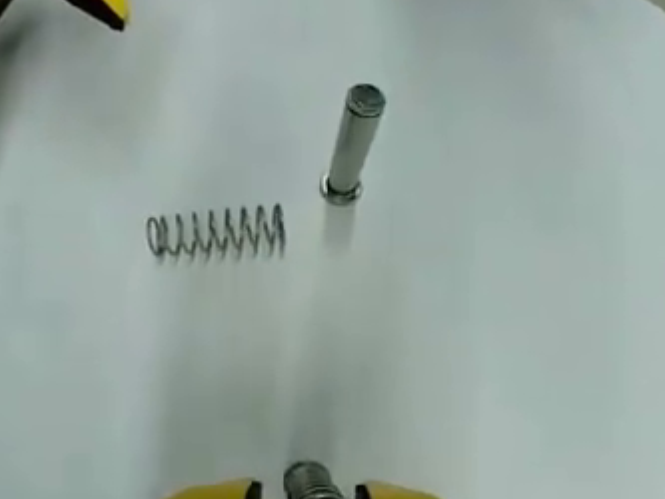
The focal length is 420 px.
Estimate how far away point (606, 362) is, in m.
0.158
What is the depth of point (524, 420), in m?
0.151
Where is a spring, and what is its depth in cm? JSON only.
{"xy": [254, 232], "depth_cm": 16.3}
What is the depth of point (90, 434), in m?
0.143
